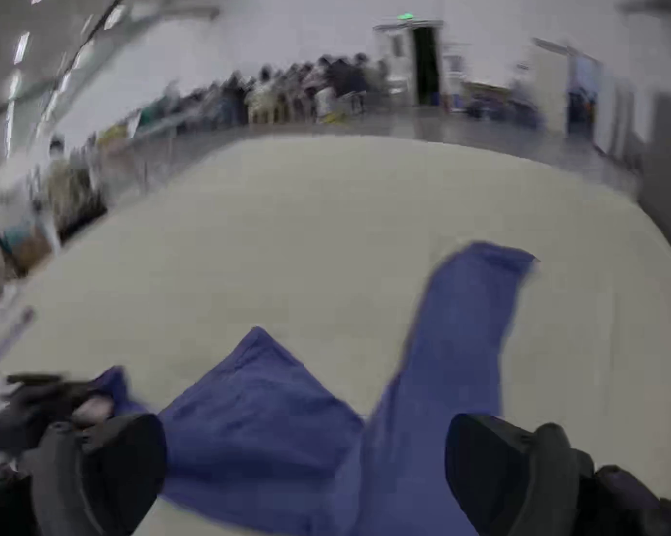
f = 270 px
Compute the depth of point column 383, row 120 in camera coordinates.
~4.256m
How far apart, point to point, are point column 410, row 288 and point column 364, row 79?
~5.085m
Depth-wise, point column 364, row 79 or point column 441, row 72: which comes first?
point column 364, row 79
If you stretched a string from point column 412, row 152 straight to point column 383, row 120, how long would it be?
~4.007m
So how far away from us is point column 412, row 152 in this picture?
~0.892m
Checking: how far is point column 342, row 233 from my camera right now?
~0.489m
